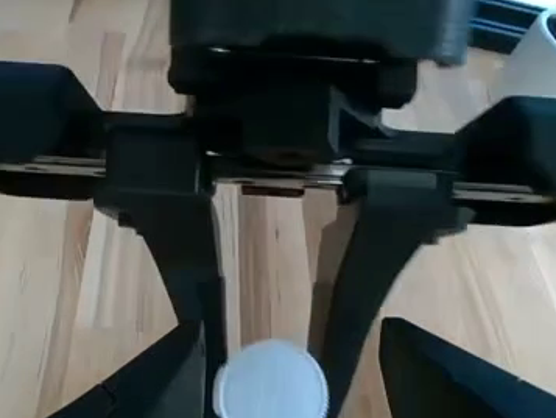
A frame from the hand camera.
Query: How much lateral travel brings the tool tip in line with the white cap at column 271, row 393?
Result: 0.6 cm to the left, more or less.
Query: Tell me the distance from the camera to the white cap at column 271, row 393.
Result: The white cap at column 271, row 393 sits about 12.0 cm away.
